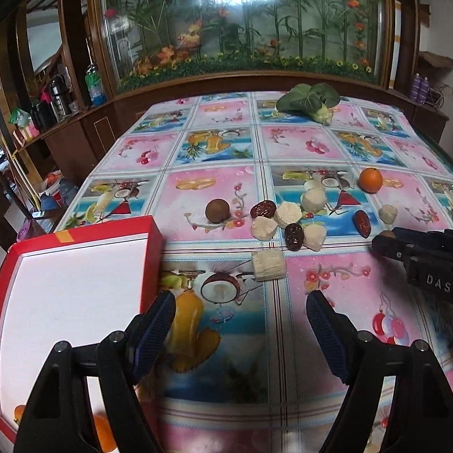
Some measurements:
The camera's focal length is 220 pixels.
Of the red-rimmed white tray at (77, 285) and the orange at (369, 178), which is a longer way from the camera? orange
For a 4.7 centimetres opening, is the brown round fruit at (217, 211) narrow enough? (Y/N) Y.
